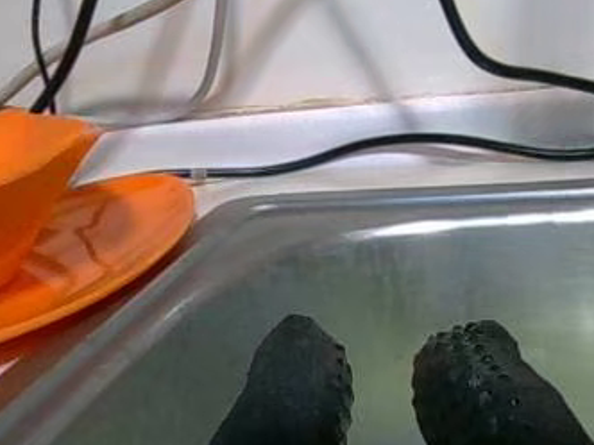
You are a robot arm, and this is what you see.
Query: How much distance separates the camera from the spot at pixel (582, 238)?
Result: 12.6 in
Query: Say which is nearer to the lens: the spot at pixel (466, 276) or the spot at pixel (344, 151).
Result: the spot at pixel (466, 276)
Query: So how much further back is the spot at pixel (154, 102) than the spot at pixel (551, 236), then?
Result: 6.5 in
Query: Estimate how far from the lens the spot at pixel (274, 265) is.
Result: 12.8 in
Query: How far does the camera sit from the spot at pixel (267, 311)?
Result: 12.5 in
